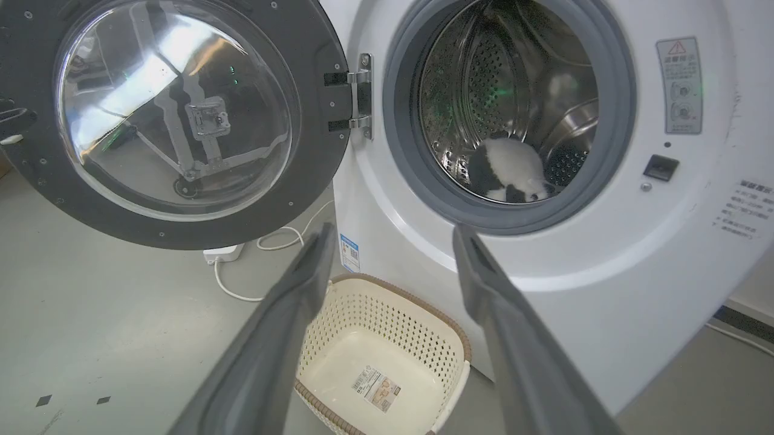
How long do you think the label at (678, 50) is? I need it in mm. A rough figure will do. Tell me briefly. Maybe 81 mm.
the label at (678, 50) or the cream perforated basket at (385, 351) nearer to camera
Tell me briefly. The label is in front.
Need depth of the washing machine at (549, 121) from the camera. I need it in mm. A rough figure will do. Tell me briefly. Approximately 671 mm.
